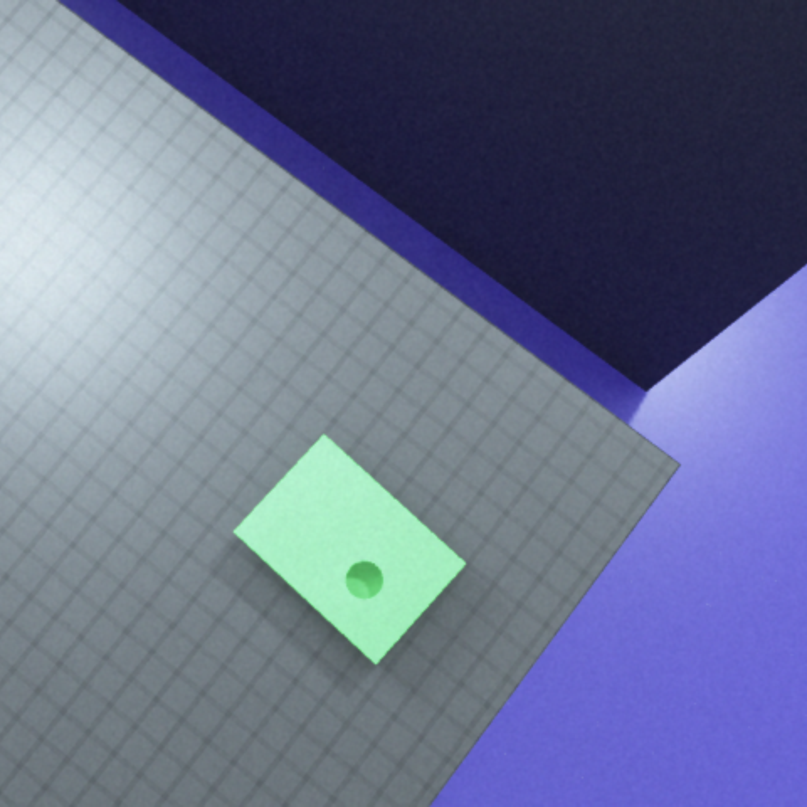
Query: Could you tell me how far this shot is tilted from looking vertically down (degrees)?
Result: 10 deg.
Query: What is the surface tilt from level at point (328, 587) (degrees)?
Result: 0 deg.
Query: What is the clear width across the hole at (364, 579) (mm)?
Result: 29mm.
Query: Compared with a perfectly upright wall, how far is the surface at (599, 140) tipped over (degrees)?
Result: 0 deg.
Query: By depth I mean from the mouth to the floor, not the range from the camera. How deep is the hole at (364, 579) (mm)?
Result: 16mm.
